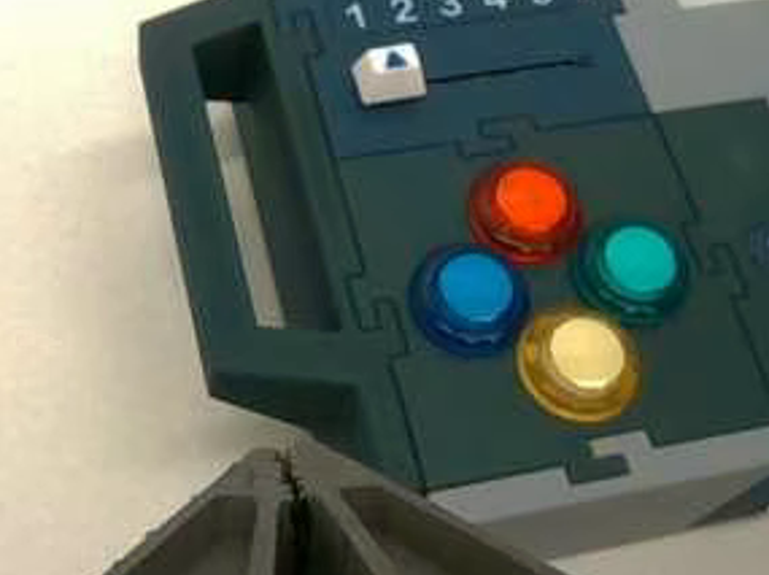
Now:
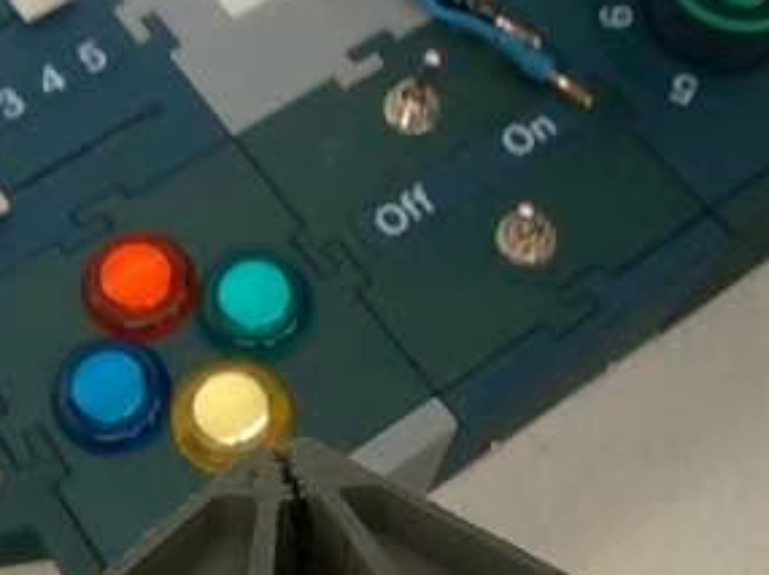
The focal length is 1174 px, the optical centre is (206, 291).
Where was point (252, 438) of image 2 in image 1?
[597, 390]
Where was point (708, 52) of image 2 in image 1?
out of view
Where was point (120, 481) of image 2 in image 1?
[454, 377]
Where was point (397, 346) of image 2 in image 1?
[757, 364]
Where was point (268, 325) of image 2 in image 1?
[642, 294]
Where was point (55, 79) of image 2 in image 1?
out of view
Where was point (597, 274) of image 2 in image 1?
out of view
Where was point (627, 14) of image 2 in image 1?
out of view
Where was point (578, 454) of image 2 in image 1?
out of view
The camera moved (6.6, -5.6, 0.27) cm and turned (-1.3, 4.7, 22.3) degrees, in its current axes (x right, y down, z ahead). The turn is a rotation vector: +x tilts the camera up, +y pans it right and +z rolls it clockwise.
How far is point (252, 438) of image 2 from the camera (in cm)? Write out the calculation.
In image 1: (597, 390)
Lens distortion: small
Corrected for the turn = (597, 390) rotated by (1.3, -4.7, -22.3) degrees = (498, 228)
Disparity in x = 498 - 252 = 246 px
Pixels from centre = 498 - 206 = 292 px
Depth = (focal length * move right - pixels from centre * move ahead) / disparity = (1174 * 6.6 - 292 * 0.27) / 246 = (7748.4 - 78.84) / 246 = 7669.56 / 246 = 31.2 cm
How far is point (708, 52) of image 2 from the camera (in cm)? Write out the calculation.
In image 1: out of view, so can't triangulate
Estimated depth ~ 35.1 cm
